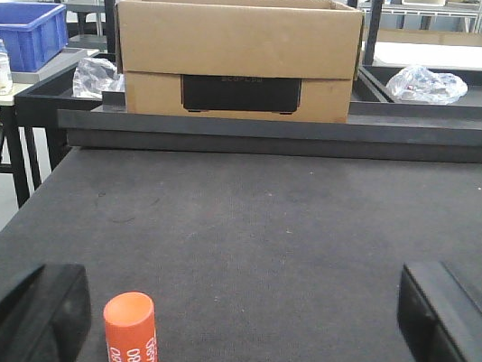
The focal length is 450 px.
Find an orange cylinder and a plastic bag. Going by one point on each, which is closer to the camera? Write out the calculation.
Orange cylinder: pixel (131, 338), depth ≈ 40.4 cm
Plastic bag: pixel (425, 84), depth ≈ 163.1 cm
Compare the depths: 40.4 < 163.1
Answer: orange cylinder
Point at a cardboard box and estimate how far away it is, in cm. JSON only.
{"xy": [239, 56], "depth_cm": 86.5}
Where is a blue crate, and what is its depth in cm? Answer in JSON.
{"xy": [11, 30], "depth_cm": 140.3}
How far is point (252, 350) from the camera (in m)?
0.48
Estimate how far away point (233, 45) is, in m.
0.85
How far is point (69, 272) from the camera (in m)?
0.10
